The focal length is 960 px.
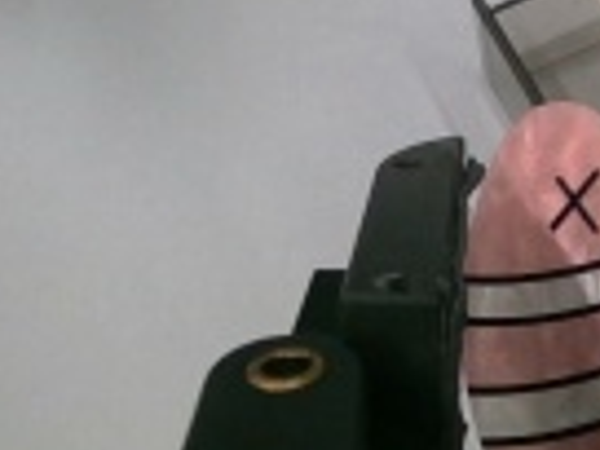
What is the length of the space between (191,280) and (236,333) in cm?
1.5

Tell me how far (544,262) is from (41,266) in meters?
0.15

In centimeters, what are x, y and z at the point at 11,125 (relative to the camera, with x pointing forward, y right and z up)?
(22.9, -6.4, 2.3)

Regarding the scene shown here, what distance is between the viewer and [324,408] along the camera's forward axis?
0.07m

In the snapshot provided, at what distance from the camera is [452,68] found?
8.16 inches

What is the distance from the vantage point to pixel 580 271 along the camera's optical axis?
85 mm

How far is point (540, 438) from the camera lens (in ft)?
0.27

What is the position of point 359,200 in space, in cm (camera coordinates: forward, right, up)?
(19.9, 1.3, 0.5)

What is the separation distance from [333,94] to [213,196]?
0.03 metres

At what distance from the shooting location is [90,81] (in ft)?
0.75

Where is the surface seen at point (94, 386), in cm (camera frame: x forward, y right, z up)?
(19.7, -3.8, -3.1)

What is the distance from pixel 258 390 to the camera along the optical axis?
69 mm

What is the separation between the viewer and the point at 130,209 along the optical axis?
212mm

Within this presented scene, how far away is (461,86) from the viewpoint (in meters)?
0.20

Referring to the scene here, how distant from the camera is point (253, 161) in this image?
210 mm
